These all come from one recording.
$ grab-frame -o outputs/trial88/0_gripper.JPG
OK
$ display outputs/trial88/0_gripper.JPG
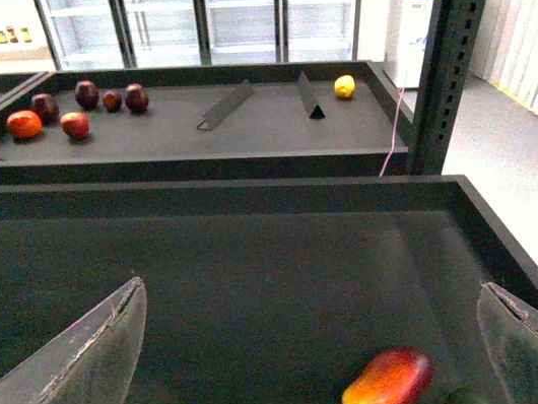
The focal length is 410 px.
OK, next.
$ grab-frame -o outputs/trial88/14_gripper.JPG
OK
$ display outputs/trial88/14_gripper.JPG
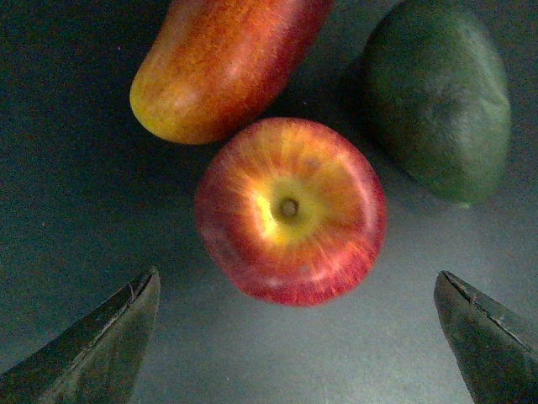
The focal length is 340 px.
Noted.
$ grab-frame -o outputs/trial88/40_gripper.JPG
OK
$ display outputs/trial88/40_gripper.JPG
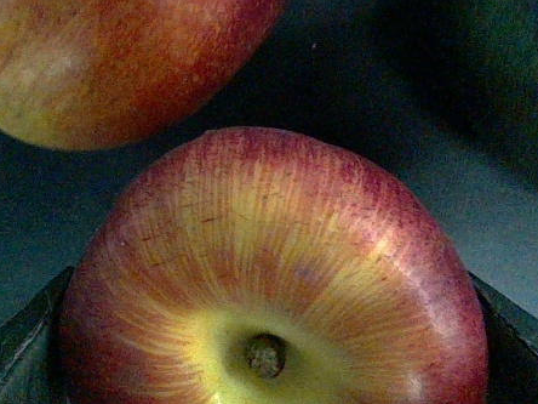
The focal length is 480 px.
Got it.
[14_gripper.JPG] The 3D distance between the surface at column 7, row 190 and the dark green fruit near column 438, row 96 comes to 9 inches.
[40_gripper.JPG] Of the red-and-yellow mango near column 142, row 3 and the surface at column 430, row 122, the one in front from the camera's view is the red-and-yellow mango near column 142, row 3.
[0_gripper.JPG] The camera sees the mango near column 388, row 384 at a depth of 18 inches.
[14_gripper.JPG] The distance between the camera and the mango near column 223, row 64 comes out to 5 inches.
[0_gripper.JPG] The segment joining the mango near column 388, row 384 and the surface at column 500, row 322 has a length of 16 inches.
